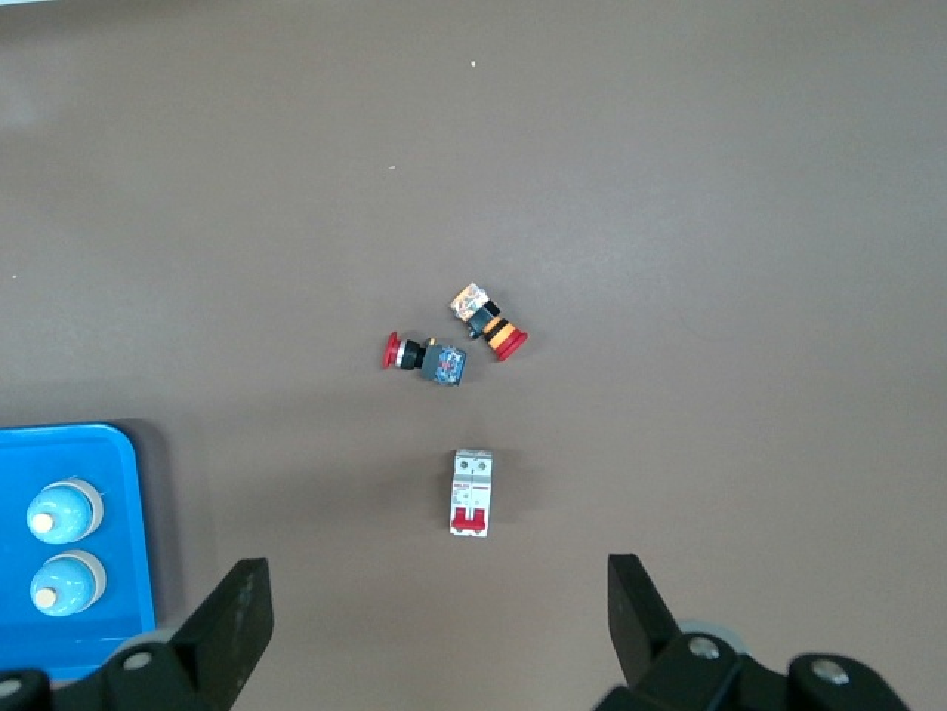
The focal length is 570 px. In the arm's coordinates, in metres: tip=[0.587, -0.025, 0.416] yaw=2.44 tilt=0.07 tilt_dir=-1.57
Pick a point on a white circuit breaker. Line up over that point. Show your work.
White circuit breaker: at (471, 462)
Where the gripper would land: (480, 390)
Offset right in the picture ~ -0.010 m
Offset up in the picture ~ -0.064 m
Picture right, in the arm's axes = (cos(yaw), sin(yaw)) = (cos(2.44), sin(2.44)) = (-0.764, 0.645)
Picture up, in the arm's axes = (-sin(yaw), cos(yaw)) = (-0.645, -0.764)
Move = offset right * picture right + offset up * picture up = -0.010 * (-0.764, 0.645) + (-0.064) * (-0.645, -0.764) = (0.049, 0.042) m
New position = tip + move = (0.587, -0.025) + (0.049, 0.042) = (0.636, 0.017) m
Distance to move = sqrt(0.049**2 + 0.042**2) = 0.065 m
Already lined up (within 0.02 m)? 0.065 >= 0.02, so no
